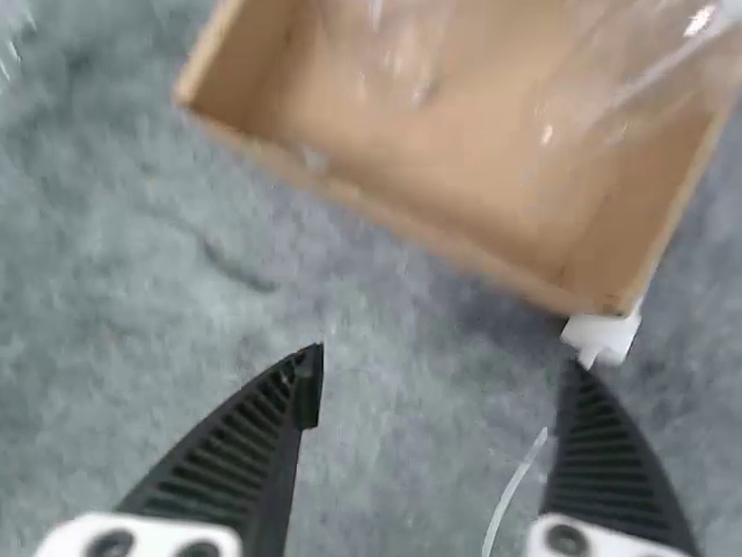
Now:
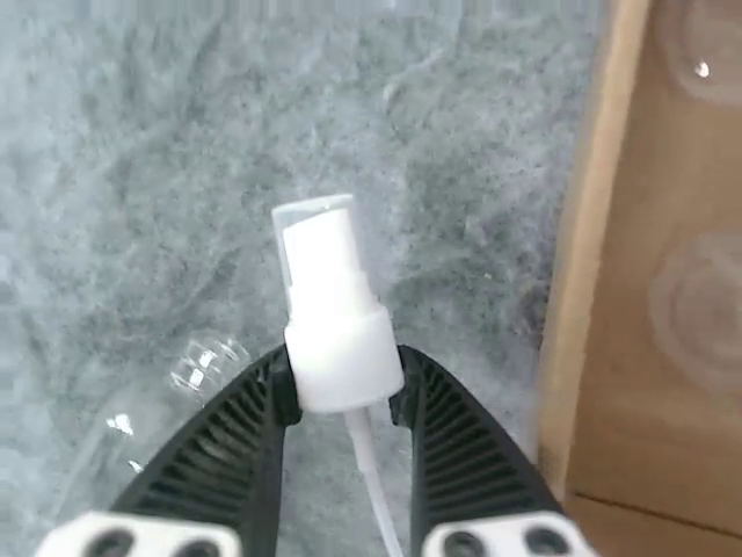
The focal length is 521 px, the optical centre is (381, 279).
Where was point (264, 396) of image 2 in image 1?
on the gripper
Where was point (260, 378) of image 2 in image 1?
on the gripper
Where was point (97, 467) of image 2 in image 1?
out of view
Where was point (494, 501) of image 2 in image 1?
on the gripper
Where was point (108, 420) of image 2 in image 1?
out of view
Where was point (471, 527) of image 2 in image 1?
on the gripper
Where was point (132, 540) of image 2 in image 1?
on the gripper
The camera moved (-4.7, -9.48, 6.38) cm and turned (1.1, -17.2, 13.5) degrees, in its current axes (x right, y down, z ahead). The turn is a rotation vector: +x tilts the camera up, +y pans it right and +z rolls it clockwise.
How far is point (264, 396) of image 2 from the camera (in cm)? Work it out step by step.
Match in image 1: it moves with the camera, so can't triangulate
Estimated depth ≈ 10.6 cm
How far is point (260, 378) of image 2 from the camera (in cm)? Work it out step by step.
Match in image 1: it moves with the camera, so can't triangulate
Estimated depth ≈ 11.2 cm
